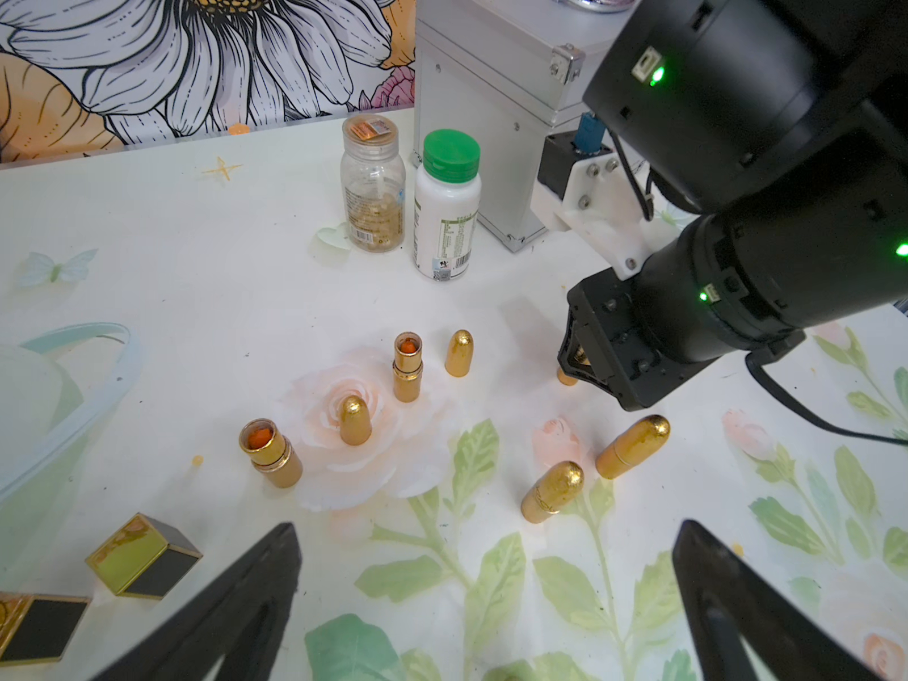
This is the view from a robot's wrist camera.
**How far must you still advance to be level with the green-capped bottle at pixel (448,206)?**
226 millimeters in the pointing direction.

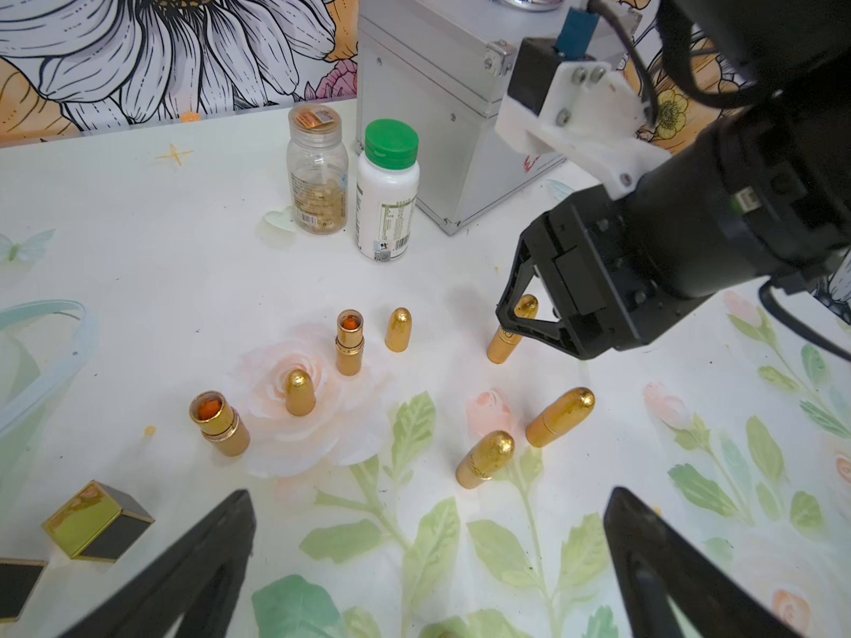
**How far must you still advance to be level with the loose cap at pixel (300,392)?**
122 millimeters in the pointing direction.

